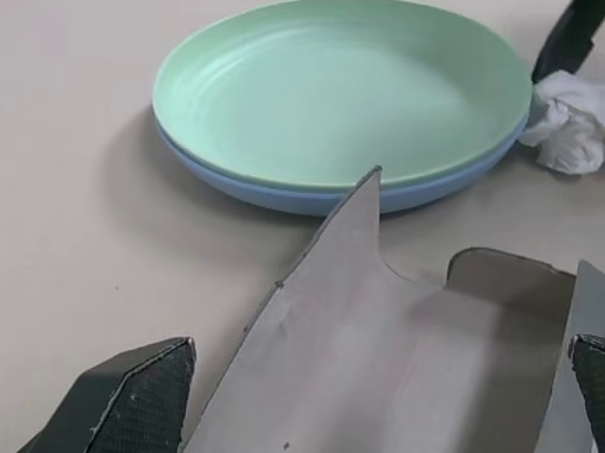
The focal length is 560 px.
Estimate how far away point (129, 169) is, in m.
0.287
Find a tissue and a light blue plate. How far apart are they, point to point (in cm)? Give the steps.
Tissue: pixel (576, 112), depth: about 27.6 cm
Light blue plate: pixel (312, 203), depth: about 23.0 cm
Offset across the image: about 14.2 cm
Depth offset = 27.6 - 23.0 = 4.6 cm
Distance = sqrt(offset across the image^2 + depth offset^2) = sqrt(14.2^2 + 4.6^2) = 14.9 cm
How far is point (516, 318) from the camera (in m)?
0.209
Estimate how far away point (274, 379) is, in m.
0.168
